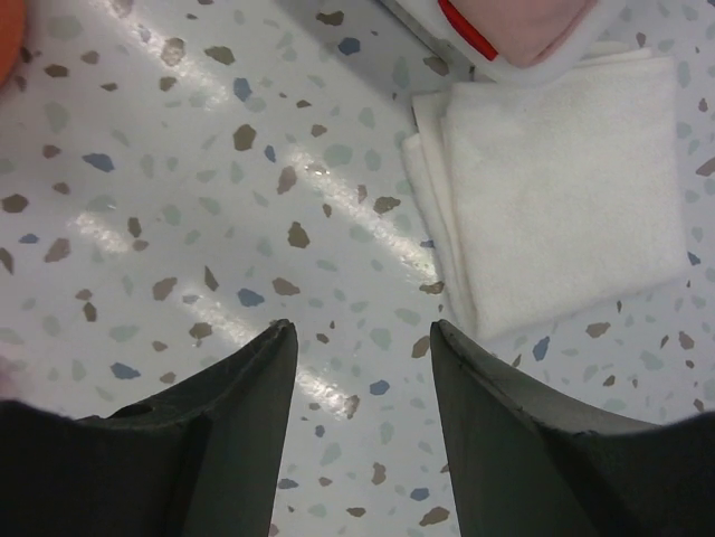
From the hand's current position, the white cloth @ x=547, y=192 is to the right.
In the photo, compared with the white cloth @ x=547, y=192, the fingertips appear lower.
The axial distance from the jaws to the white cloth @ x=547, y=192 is 16.5cm.
